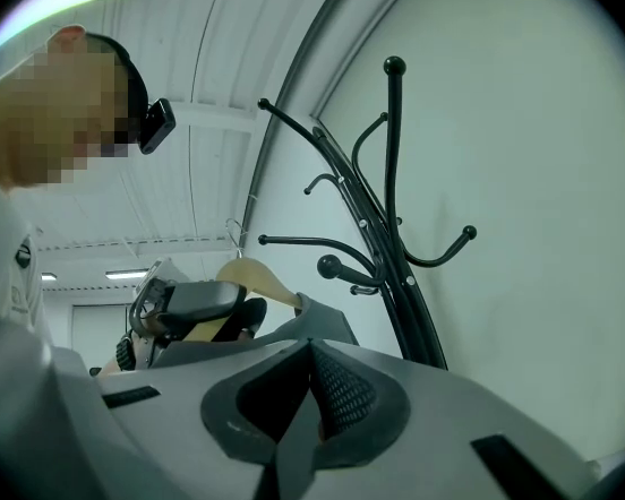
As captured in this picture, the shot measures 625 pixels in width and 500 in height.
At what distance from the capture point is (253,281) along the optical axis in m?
0.23

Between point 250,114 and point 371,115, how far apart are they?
3.170 feet

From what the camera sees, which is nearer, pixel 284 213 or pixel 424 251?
pixel 424 251

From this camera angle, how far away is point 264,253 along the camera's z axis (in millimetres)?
1568

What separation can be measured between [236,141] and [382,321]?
5.635 ft

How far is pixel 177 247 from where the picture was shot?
85.14 inches

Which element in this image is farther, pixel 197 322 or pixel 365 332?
pixel 365 332

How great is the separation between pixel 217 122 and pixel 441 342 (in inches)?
68.13

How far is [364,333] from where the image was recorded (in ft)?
1.81

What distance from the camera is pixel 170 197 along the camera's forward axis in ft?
5.05

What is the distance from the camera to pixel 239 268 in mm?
216

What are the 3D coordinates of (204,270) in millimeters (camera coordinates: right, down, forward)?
(-2299, 440, 3255)

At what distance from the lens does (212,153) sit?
132.4 cm

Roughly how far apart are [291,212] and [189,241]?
2.15m

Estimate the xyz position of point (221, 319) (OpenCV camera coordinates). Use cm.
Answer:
(-8.4, 6.5, 14.0)

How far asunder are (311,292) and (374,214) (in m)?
0.67

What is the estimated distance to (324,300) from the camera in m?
0.76

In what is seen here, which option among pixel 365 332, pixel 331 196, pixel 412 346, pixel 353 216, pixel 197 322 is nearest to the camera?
pixel 197 322

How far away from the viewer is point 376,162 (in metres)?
0.68

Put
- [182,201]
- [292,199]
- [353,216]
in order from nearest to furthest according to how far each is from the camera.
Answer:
[353,216] → [292,199] → [182,201]

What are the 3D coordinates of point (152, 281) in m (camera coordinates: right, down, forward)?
(-0.182, 0.035, 0.149)

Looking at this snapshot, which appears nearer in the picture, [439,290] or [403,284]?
[403,284]

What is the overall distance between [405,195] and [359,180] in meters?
0.40
